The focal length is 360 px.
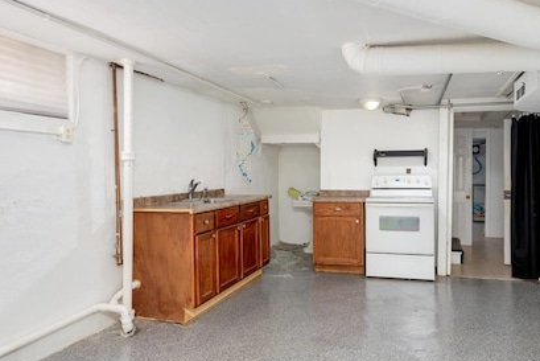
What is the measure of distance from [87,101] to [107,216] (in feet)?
3.00

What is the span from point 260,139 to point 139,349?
3368 millimetres

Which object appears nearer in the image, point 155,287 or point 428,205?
point 155,287

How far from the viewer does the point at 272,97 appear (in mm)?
4317

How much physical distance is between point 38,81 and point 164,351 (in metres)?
2.03

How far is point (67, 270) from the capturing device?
283 centimetres

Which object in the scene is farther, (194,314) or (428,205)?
(428,205)

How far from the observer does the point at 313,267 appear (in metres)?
4.65

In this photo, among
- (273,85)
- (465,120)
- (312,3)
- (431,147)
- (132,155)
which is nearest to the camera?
(312,3)

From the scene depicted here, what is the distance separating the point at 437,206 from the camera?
4382mm

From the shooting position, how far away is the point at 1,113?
2421 mm

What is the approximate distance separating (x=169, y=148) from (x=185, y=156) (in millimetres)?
266

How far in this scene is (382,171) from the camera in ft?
15.5

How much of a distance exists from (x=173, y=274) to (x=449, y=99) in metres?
3.53

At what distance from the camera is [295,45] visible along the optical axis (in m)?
2.52

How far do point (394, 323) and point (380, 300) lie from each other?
1.75 feet

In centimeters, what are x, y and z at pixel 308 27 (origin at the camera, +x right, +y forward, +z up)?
(24, 218, 94)

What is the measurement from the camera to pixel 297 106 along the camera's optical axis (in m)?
4.77

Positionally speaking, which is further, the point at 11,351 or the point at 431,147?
the point at 431,147

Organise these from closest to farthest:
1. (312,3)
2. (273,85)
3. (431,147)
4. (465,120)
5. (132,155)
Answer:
(312,3)
(132,155)
(273,85)
(431,147)
(465,120)

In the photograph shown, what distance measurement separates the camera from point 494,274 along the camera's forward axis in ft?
13.4

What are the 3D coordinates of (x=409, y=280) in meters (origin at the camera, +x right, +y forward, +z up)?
(1.63, 4.02, -1.16)

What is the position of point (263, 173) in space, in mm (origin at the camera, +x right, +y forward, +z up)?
(-67, 5650, 107)
